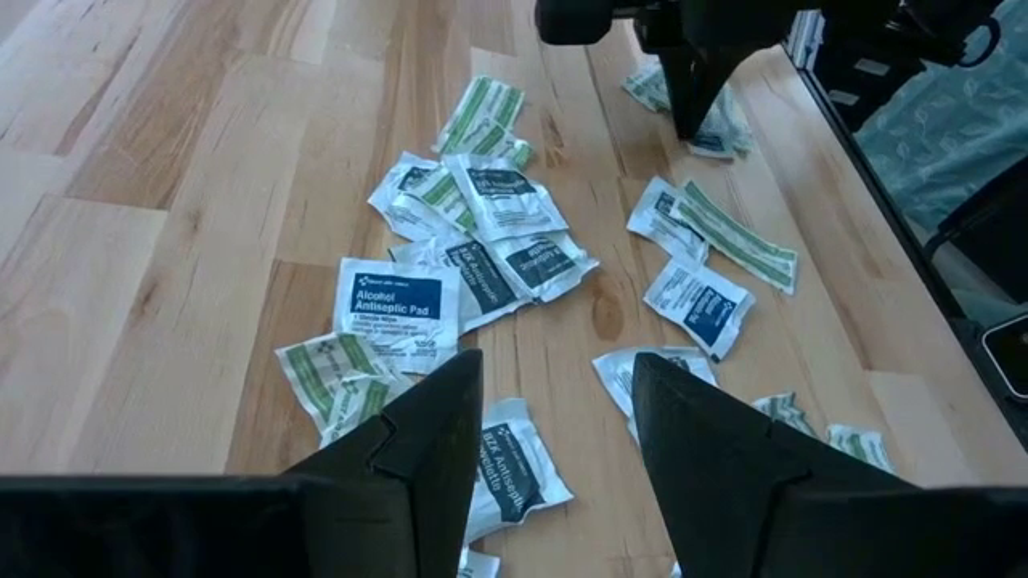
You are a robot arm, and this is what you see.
Is the pale green-striped strip packet seen at (858,442) closer to the image's right edge than to its left edge? Answer: yes
A scan reads the image's pixels row by row starting from the top. Which does it reach first, the white pad packet seen at (397,299) or the pale green-striped strip packet seen at (858,442)? Answer: the white pad packet
If the photo is trimmed a little at a time from the top, which of the white pad packet seen at (397,299) or the pale green-striped strip packet seen at (858,442) gets cut off first? Answer: the white pad packet
Poking the pale green-striped strip packet seen at (858,442) so it drifts toward the white pad packet seen at (397,299): left or right side, as the camera sees it? Answer: right
